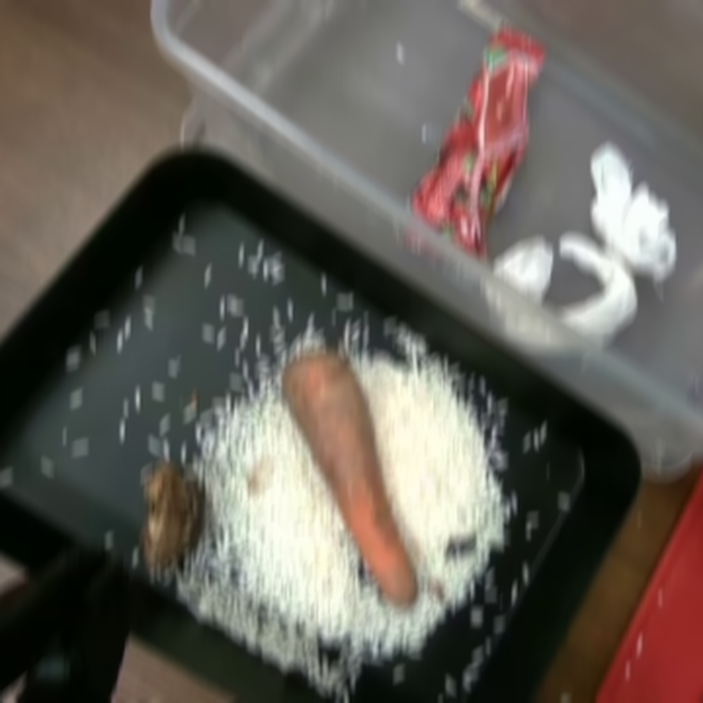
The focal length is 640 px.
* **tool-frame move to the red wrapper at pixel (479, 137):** 2.4 centimetres to the right; 2.7 centimetres up; 28.3 centimetres forward
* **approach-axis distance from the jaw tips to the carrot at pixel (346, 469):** 16.4 centimetres
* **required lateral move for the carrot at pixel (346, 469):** left
